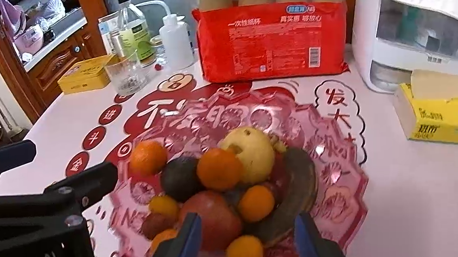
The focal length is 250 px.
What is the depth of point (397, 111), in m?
0.379
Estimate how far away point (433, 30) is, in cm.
29.3
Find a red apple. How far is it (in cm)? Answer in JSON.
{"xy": [213, 219], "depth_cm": 22.6}
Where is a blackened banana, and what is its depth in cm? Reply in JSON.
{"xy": [295, 195], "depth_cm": 25.3}
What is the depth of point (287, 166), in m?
0.281
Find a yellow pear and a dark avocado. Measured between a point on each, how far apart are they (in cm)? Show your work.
Yellow pear: pixel (249, 149), depth ≈ 27.5 cm
Dark avocado: pixel (181, 179), depth ≈ 26.2 cm
Offset across the image ≈ 8.1 cm
Depth offset = 27.5 − 26.2 = 1.3 cm
Distance = √(offset across the image² + depth offset²) = √(8.1² + 1.3²) = 8.2 cm
